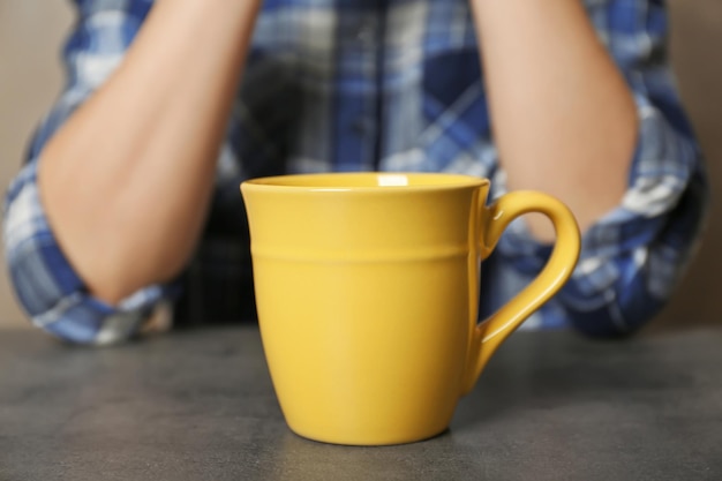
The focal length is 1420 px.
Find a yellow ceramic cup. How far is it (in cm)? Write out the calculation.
Pixel: (384, 295)
Edges: (269, 367), (548, 196)
Span in the image = sqrt((548 - 269)^2 + (367 - 196)^2) = 327 px
True span: about 11.8 cm
Depth = focal length * true span / span in the image = 1420 * 11.8 / 327 = 51.2 cm
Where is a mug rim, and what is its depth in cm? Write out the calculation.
Pixel: (352, 177)
Edges: (241, 183), (488, 181)
Span in the image = sqrt((488 - 241)^2 + (183 - 181)^2) = 247 px
True span: about 9.8 cm
Depth = focal length * true span / span in the image = 1420 * 9.8 / 247 = 56.3 cm
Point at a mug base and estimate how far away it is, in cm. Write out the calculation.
Pixel: (367, 440)
Edges: (291, 431), (445, 433)
Span in the image = sqrt((445 - 291)^2 + (433 - 431)^2) = 154 px
True span: about 5.7 cm
Depth = focal length * true span / span in the image = 1420 * 5.7 / 154 = 52.6 cm
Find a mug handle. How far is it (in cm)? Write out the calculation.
Pixel: (536, 287)
Edges: (465, 393), (550, 197)
Span in the image = sqrt((550 - 465)^2 + (393 - 197)^2) = 214 px
True span: about 8.1 cm
Depth = focal length * true span / span in the image = 1420 * 8.1 / 214 = 53.7 cm
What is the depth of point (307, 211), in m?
0.502
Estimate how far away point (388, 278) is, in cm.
50.2
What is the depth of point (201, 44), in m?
0.744
